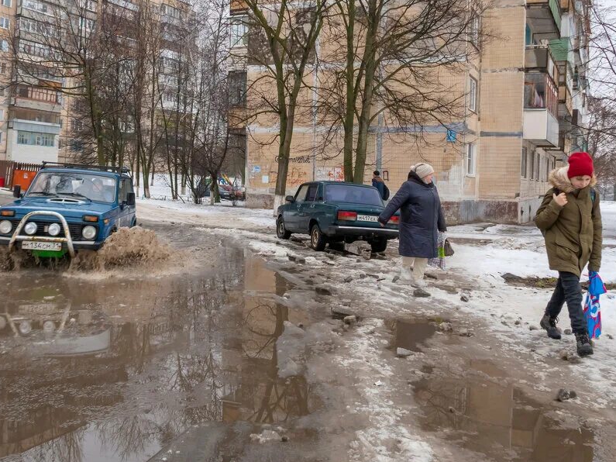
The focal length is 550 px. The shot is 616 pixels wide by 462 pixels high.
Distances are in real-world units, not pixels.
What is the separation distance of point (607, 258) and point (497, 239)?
5479 mm

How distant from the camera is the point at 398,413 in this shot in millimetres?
3966

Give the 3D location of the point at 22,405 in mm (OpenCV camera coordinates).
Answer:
(-1951, 1191, 3898)

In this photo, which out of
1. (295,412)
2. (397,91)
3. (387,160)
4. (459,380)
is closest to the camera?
(295,412)

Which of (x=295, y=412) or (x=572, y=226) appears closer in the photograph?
(x=295, y=412)

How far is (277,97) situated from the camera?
98.6 ft

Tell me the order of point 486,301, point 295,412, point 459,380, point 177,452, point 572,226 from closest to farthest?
1. point 177,452
2. point 295,412
3. point 459,380
4. point 572,226
5. point 486,301

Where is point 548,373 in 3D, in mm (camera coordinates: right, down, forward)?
(2204, 1301, 5012)

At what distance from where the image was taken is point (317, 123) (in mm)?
27655

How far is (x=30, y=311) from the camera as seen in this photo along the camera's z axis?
259 inches

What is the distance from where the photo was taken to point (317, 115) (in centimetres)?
2840

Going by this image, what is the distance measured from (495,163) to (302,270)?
19.8m

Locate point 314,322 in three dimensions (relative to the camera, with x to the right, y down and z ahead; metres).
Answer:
(0.08, 1.07, 6.51)

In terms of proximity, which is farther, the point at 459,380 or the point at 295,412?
the point at 459,380

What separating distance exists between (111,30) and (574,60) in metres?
38.8

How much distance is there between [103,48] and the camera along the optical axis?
97.8 feet

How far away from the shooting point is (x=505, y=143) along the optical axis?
89.1 ft

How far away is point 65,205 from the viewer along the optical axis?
30.7 feet

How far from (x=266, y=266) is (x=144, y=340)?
209 inches

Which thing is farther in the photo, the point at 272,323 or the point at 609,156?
the point at 609,156

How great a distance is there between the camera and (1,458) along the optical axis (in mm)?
3209

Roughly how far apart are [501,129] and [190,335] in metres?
24.9

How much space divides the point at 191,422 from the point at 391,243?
13467mm
